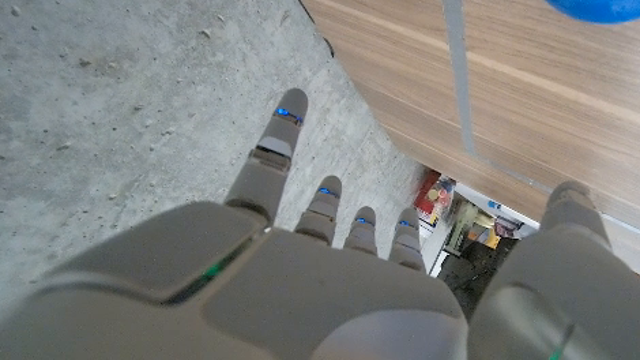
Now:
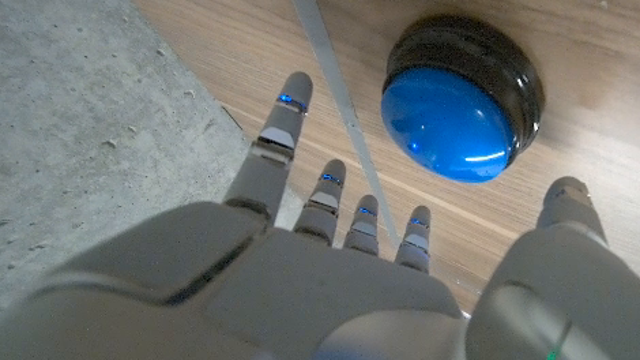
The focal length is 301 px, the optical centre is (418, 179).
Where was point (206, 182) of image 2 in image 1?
[286, 79]
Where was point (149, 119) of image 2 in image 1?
[233, 7]
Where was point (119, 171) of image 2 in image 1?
[215, 63]
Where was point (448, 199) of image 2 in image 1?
[551, 75]
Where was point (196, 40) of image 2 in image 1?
out of view
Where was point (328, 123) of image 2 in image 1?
out of view
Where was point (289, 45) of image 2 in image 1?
out of view
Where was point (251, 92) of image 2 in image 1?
out of view
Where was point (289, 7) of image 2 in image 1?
out of view
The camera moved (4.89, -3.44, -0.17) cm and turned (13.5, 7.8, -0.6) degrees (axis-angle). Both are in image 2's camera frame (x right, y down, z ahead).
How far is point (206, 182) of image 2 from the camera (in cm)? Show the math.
In image 1: (286, 79)
Lens distortion: small, but non-square pixels can throw off triangulation
Estimated depth ≈ 40.3 cm
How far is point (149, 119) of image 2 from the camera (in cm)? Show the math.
In image 1: (233, 7)
Lens distortion: small, but non-square pixels can throw off triangulation
Estimated depth ≈ 31.6 cm
